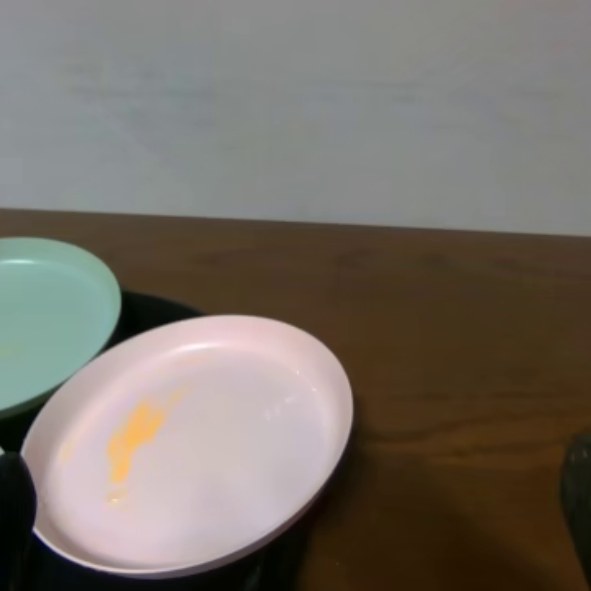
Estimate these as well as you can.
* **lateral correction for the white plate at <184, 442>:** left
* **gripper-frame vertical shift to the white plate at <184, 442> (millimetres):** 137 down
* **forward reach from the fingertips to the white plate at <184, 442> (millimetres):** 175
